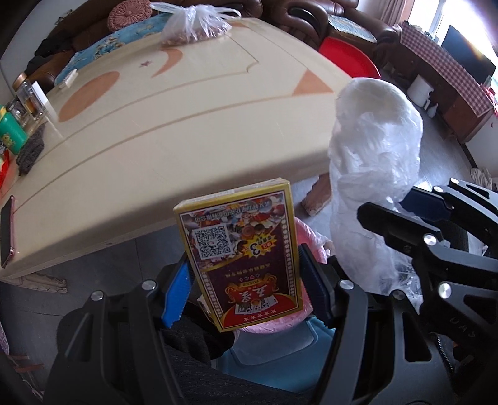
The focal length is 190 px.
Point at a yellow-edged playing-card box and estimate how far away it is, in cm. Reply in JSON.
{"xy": [239, 258], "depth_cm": 9.6}
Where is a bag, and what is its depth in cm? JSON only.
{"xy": [373, 155], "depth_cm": 9.5}
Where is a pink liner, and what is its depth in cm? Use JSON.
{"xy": [314, 240], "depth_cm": 37.5}
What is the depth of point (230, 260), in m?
0.10
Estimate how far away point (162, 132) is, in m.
0.23
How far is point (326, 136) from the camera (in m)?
0.25
